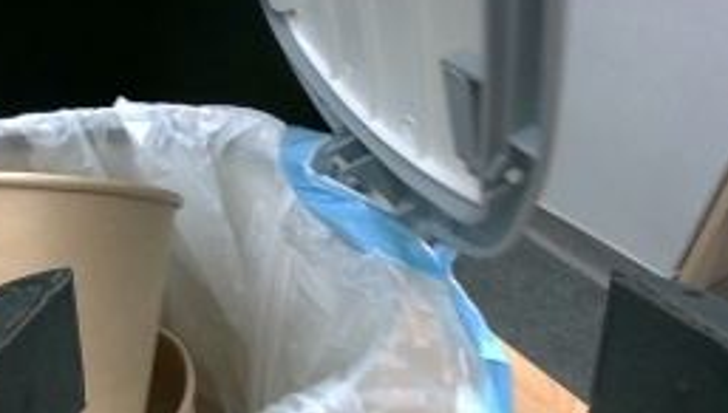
**Can you tell how far the spot at x=140, y=380 is from the camera?**
Its depth is about 0.171 m.

**please estimate depth for the spot at x=335, y=176**
About 0.218 m from the camera.

**Not the pixel distance, the real one: how far is the spot at x=434, y=72 from the spot at x=720, y=18?**
It comes to 1.356 m.

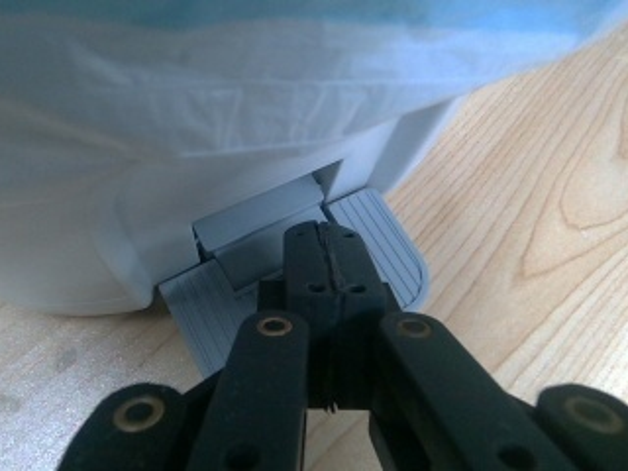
**Can you tell how far the spot at x=489, y=234 is from the camera?**
Its depth is about 0.140 m.

**please estimate depth for the spot at x=473, y=303**
About 0.129 m from the camera.

**Not the pixel distance, the real one: how far is the spot at x=536, y=203 from the spot at x=59, y=128?**
It comes to 0.149 m.

